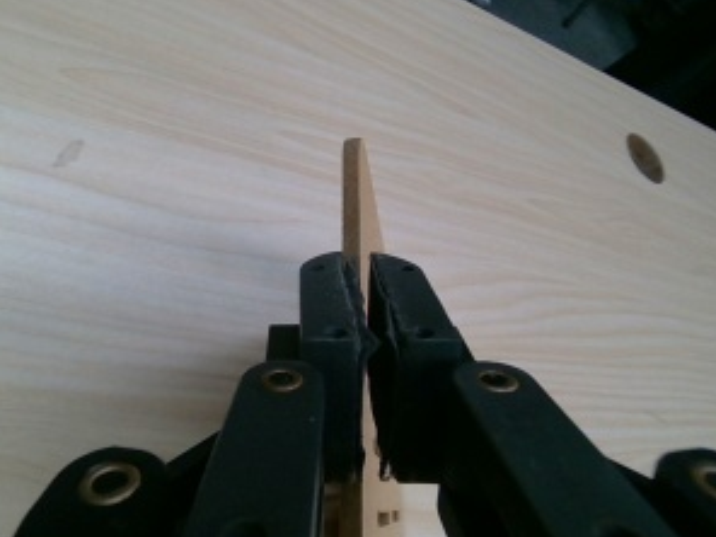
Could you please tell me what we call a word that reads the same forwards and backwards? A palindrome.
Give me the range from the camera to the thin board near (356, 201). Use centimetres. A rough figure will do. 13 centimeters
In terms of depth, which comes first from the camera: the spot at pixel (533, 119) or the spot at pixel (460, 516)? the spot at pixel (460, 516)
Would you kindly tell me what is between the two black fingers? A thin, tan, wood-like board is between the two black fingers.
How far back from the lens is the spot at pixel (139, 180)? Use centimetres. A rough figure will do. 21 centimeters
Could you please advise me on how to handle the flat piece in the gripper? Please grip it gently but firmly by its flat sides so that it doesn't slip or snap.
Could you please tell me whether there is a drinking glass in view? No, there is no drinking glass in view.
